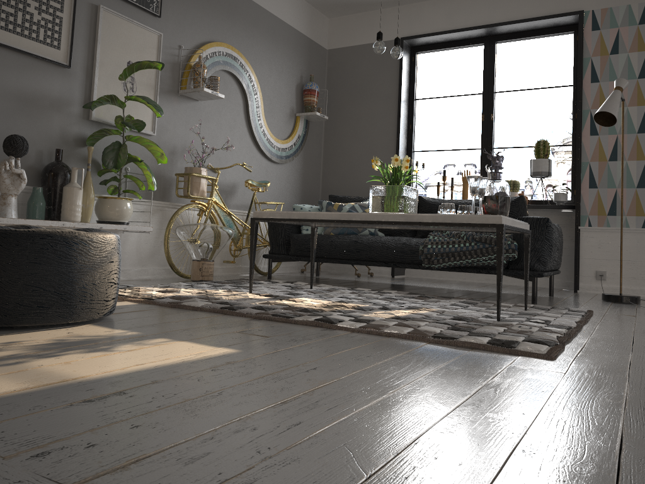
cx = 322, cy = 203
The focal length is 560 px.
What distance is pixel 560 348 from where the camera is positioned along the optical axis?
194 cm

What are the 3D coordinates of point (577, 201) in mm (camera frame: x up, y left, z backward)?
(23, -2332, -5101)

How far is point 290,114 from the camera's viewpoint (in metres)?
5.94

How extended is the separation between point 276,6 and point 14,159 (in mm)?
3356

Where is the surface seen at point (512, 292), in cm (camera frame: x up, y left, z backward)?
(-74, -158, -465)

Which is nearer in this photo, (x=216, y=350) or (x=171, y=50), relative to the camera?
(x=216, y=350)

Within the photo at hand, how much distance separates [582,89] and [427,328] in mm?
3897

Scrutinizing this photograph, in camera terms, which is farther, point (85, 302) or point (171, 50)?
point (171, 50)

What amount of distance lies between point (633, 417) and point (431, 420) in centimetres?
47

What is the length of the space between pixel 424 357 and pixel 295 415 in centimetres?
75

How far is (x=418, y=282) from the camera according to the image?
5.40 meters

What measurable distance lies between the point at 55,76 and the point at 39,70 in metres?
0.11

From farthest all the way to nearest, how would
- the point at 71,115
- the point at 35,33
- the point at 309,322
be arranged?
the point at 71,115 > the point at 35,33 > the point at 309,322

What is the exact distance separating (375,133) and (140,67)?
3044 millimetres

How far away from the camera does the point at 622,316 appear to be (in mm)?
3195

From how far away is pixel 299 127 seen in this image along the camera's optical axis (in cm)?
604

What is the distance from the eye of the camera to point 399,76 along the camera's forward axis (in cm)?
613

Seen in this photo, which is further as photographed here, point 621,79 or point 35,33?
point 621,79

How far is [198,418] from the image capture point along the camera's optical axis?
41.3 inches

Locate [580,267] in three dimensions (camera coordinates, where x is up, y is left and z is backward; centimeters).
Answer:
(-58, -235, -507)

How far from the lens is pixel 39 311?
1.87m

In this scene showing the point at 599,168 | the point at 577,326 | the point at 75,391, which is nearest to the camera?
the point at 75,391

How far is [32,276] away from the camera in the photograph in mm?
1858
